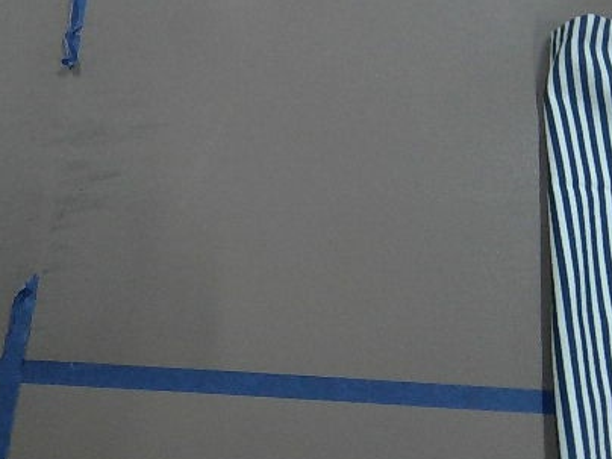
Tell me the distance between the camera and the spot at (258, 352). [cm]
Depth: 30.5 cm.

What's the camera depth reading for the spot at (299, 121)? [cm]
Roughly 34.2 cm.

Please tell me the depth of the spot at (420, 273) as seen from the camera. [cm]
The depth is 32.0 cm.

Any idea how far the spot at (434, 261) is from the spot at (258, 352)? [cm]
Estimated: 8.9 cm.

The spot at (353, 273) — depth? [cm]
It's about 31.9 cm away.

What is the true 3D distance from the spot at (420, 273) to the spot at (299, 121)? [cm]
Somewhere around 9.3 cm.

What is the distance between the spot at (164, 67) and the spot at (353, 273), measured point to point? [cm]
About 13.9 cm apart.

